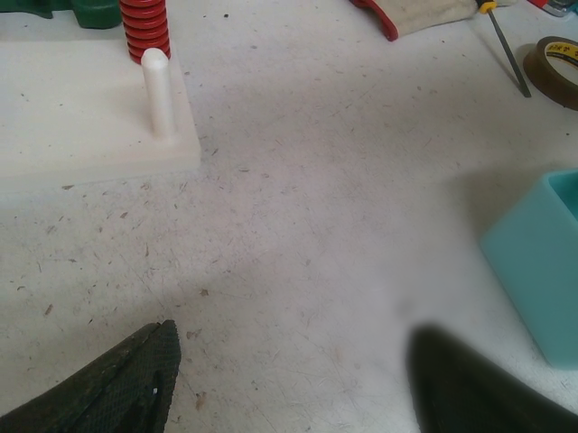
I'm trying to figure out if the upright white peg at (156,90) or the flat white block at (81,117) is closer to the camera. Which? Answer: the upright white peg
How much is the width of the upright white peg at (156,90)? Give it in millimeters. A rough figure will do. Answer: 13 mm
